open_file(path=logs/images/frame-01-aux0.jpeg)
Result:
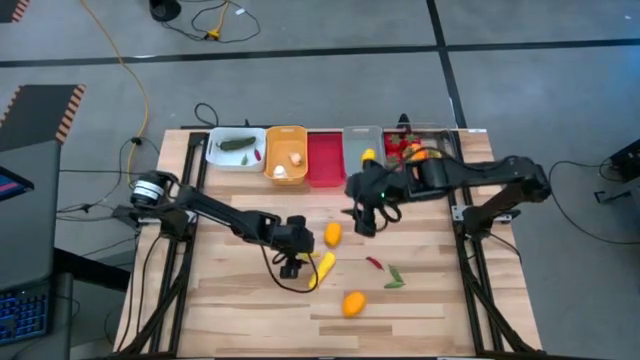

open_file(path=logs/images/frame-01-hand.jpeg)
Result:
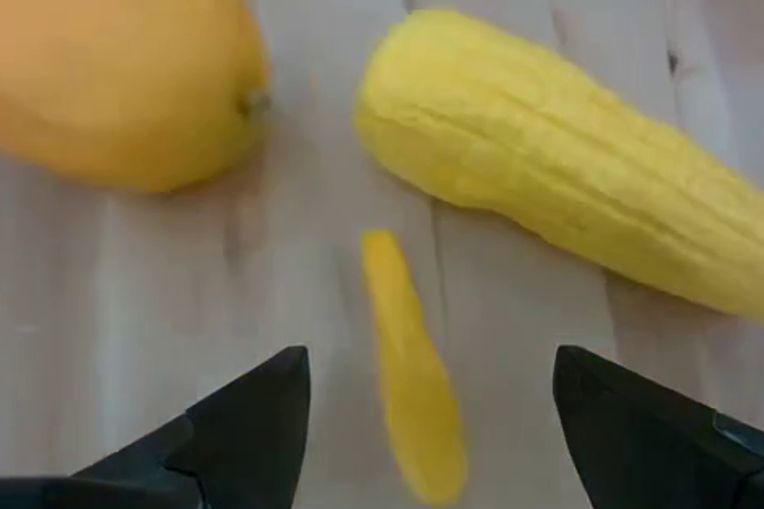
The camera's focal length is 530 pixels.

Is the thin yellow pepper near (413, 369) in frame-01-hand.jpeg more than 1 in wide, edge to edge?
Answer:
no
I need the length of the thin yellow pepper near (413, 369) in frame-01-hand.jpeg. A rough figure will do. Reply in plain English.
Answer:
The estimate for the length of the thin yellow pepper near (413, 369) in frame-01-hand.jpeg is 3 in.
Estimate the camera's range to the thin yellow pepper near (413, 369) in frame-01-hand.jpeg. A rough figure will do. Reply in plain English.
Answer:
The distance from the camera to the thin yellow pepper near (413, 369) in frame-01-hand.jpeg is 5 in.
